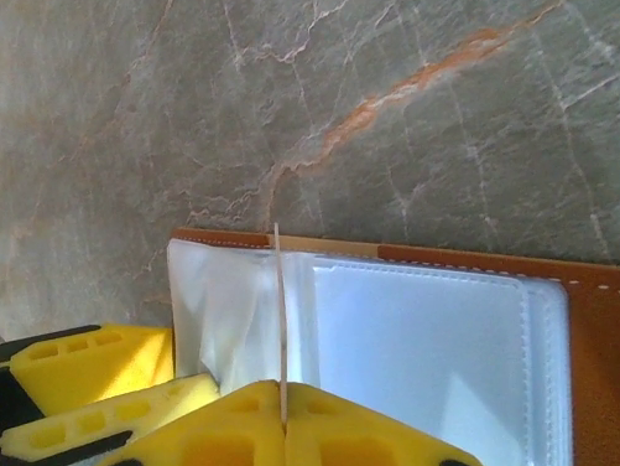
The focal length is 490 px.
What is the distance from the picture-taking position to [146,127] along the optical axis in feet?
0.684

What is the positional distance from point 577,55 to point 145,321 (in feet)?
0.668

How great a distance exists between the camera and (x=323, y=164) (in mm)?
134

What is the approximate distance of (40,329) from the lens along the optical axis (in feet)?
1.227

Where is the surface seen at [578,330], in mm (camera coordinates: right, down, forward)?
(47, 17, 87)

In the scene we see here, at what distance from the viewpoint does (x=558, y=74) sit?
0.292ft

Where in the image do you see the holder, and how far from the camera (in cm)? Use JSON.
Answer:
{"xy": [619, 341], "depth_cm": 8.2}

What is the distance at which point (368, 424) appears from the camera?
0.244ft

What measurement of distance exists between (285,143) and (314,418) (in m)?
0.089

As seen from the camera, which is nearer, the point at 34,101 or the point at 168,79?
the point at 168,79

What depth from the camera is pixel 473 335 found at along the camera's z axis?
100 mm

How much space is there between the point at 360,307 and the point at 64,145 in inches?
9.68

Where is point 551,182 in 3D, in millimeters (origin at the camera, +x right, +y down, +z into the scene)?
(45, -9, 92)

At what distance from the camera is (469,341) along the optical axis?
10.0cm

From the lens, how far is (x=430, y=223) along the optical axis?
0.112m

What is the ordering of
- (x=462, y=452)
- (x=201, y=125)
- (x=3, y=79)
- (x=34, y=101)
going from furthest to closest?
(x=3, y=79) > (x=34, y=101) > (x=201, y=125) > (x=462, y=452)

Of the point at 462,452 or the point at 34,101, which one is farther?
the point at 34,101

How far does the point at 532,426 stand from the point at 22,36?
392 mm
